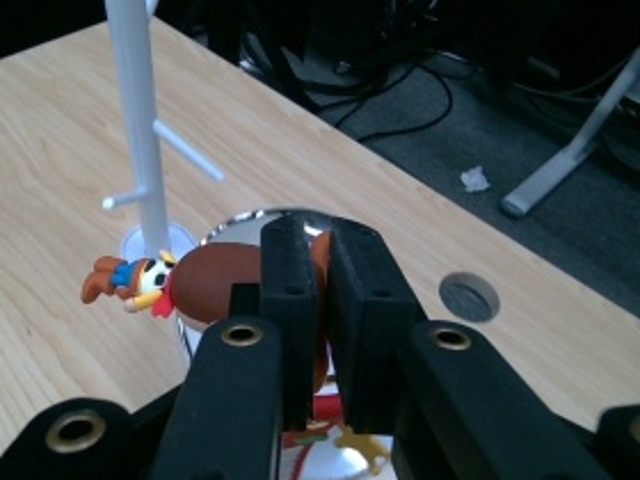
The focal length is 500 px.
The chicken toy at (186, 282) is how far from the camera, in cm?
12.1cm
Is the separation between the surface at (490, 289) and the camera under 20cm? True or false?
false
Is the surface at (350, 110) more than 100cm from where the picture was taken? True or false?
true
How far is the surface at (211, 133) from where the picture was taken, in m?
0.501m
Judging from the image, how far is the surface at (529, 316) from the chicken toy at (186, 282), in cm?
35.8cm
